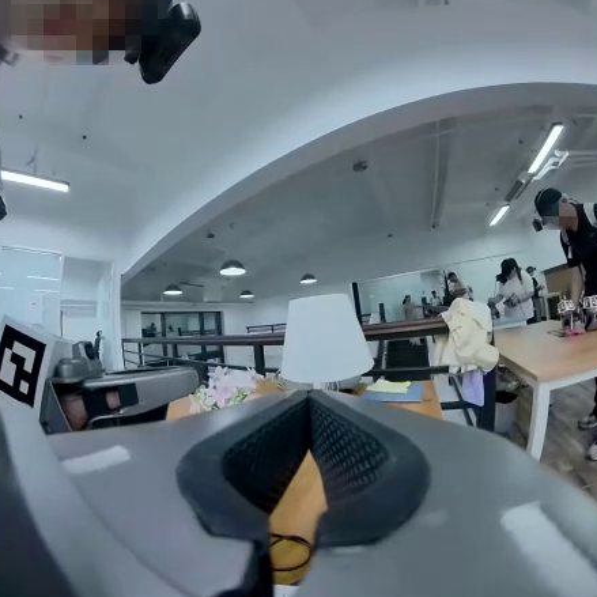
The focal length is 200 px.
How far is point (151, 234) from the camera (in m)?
2.201
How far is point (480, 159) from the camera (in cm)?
252.7
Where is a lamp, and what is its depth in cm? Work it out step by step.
Position in the image: (325, 340)
Edges: (284, 341), (366, 341)
Apparent size = 366 - 284 = 82 px
Actual size ≈ 17.0 cm
Depth = focal length * actual size / apparent size = 200 * 17.0 / 82 = 41.5 cm
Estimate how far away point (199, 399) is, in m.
0.452
